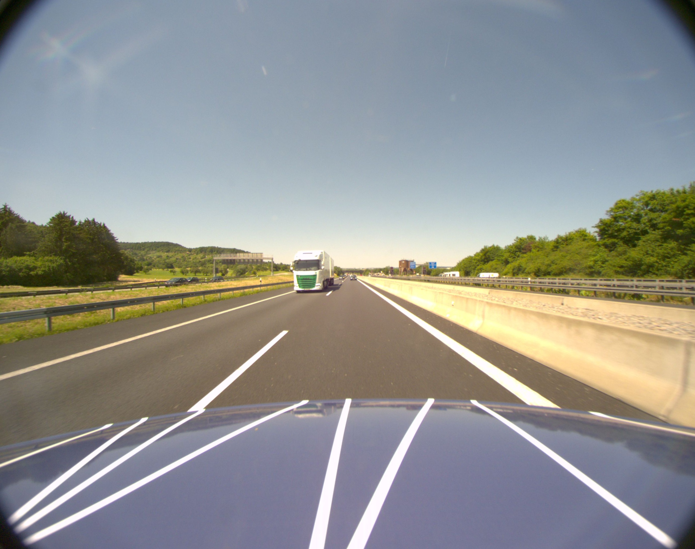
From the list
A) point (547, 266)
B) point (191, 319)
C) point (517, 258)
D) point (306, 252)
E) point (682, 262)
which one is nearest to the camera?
point (191, 319)

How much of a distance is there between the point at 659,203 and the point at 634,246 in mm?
6539

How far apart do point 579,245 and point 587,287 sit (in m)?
44.1

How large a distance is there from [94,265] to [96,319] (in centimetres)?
8345

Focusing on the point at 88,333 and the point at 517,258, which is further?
the point at 517,258

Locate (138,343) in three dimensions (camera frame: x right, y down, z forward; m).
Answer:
(-5.61, 1.76, 6.51)

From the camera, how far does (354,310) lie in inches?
442

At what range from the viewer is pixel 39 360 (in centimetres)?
531

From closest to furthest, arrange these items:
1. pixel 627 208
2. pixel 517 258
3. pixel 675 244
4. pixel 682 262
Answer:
pixel 682 262, pixel 675 244, pixel 627 208, pixel 517 258

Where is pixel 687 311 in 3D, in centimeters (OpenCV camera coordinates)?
(1577, 159, 1135)

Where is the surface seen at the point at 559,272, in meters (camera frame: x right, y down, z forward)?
(42.33, -0.96, 48.91)

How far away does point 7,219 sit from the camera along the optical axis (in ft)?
175

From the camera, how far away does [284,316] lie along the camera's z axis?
32.5 ft

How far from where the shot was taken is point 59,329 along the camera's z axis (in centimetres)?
862

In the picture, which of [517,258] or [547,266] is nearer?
[547,266]

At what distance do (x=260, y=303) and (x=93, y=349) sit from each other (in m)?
9.30

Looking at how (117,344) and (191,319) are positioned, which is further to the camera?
(191,319)

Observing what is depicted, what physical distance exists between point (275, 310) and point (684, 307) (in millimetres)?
22291

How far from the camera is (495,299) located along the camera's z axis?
9038 mm

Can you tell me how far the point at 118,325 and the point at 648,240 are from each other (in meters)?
58.5

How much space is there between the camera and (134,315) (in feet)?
36.4

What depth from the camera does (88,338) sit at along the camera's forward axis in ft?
23.8

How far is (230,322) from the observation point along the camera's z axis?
9.13 meters
